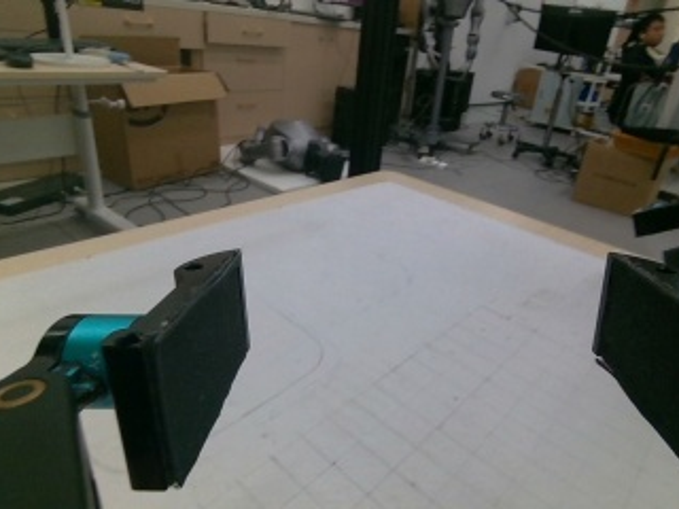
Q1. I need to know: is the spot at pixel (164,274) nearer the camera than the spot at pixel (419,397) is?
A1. No.

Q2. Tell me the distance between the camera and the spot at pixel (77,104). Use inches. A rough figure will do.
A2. 66 inches.

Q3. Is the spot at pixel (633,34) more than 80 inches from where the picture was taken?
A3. Yes.

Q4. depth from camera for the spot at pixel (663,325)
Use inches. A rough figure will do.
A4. 3 inches.

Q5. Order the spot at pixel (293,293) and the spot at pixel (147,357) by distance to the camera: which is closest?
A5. The spot at pixel (147,357).

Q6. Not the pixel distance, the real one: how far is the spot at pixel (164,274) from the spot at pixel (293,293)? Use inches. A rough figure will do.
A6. 4 inches.

